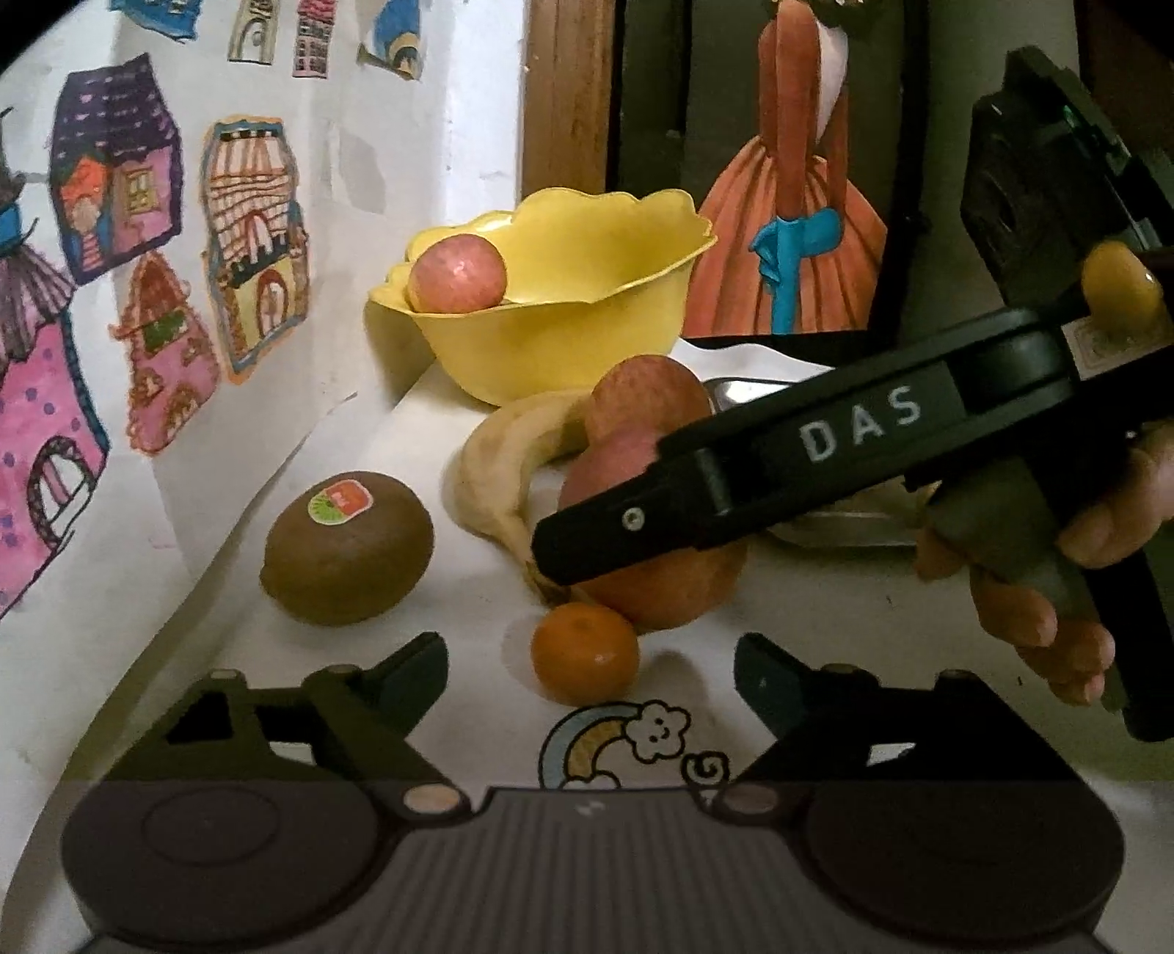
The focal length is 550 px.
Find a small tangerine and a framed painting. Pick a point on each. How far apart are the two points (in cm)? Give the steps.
Small tangerine: pixel (585, 652), depth ≈ 15.4 cm
Framed painting: pixel (793, 184), depth ≈ 74.8 cm
Offset across the image ≈ 67.7 cm
Depth offset = 74.8 - 15.4 = 59.4 cm
Distance = √(offset across the image² + depth offset²) = √(67.7² + 59.4²) = 90.1 cm
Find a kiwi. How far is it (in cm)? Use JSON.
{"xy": [347, 547], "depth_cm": 15.9}
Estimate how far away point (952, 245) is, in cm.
106.3
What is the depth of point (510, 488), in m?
0.233
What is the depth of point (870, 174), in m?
0.820
